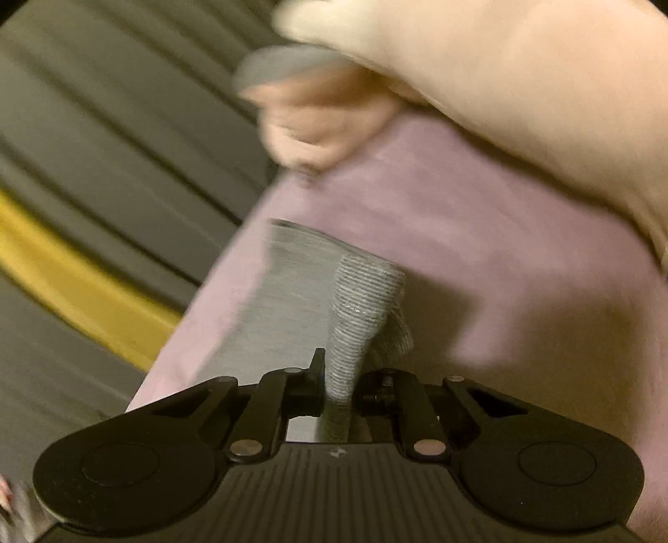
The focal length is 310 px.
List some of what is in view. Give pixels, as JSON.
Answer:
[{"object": "pants", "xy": [358, 309]}]

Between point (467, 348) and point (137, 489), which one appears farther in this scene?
point (467, 348)

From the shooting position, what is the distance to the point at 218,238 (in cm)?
110.1

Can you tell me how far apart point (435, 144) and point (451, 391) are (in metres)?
0.280

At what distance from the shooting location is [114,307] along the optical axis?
36.57 inches

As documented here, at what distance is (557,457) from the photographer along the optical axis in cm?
4.5

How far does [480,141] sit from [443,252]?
129mm

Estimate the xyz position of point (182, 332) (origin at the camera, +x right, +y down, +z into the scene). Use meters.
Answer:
(-0.243, 0.076, 0.436)

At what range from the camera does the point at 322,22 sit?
8.27 inches

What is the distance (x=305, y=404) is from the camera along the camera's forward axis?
0.091 metres

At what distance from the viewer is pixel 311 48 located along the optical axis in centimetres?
23.5

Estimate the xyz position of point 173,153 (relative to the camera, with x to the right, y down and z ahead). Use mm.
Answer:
(-576, -453, 902)

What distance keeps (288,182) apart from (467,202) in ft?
0.998

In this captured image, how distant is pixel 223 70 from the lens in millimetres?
859

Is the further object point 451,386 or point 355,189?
point 355,189

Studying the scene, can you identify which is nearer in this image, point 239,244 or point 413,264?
point 413,264

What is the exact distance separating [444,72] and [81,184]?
1.127 meters

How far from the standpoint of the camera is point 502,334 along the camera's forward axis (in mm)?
169
